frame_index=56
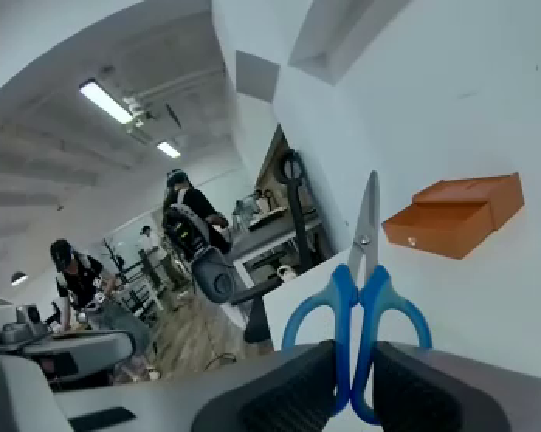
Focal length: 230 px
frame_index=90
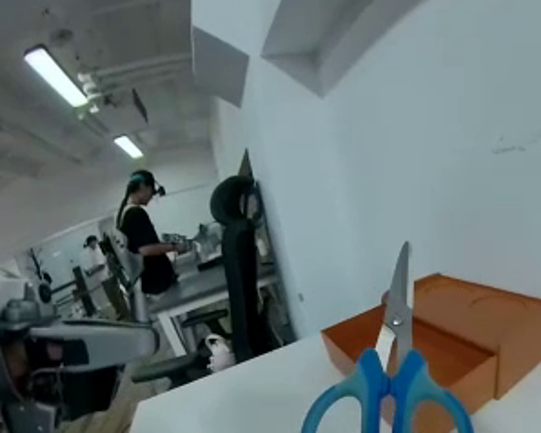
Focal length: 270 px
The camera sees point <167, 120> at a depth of 198.5 in.
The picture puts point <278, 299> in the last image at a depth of 51.1 in.
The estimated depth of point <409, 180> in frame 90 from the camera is 21.4 in.
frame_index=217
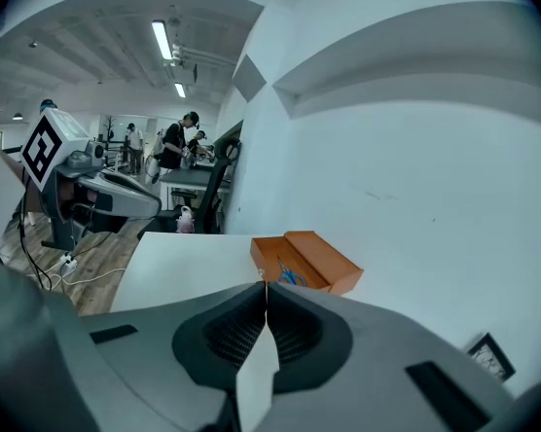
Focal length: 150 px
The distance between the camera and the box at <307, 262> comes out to 16.8 in.
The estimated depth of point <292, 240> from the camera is 20.1 in.
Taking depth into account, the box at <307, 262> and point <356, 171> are 13.2 in apart.
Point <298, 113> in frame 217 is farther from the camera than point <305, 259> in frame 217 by 11.7 in.
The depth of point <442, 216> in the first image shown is 19.4 in.
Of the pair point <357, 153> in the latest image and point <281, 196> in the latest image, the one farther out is point <281, 196> in the latest image.
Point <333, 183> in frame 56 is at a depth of 40.2 in.
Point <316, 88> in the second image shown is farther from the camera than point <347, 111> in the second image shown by 5.6 in.
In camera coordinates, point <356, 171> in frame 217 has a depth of 17.5 in.
